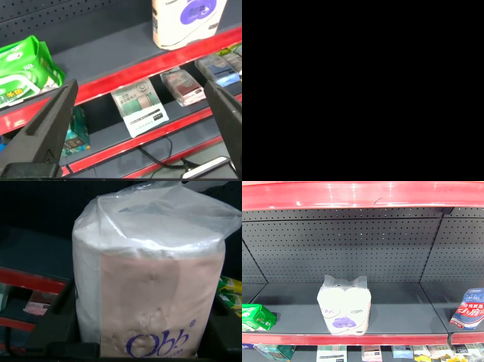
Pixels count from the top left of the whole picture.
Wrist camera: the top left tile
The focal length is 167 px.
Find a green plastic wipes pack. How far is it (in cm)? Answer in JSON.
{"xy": [9, 75], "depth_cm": 27.9}
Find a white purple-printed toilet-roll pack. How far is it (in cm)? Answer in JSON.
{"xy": [188, 20], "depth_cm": 33.3}
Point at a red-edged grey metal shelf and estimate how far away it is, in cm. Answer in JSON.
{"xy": [119, 75], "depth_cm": 37.0}
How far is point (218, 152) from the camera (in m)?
1.08
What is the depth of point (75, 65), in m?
0.39
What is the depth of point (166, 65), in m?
0.39
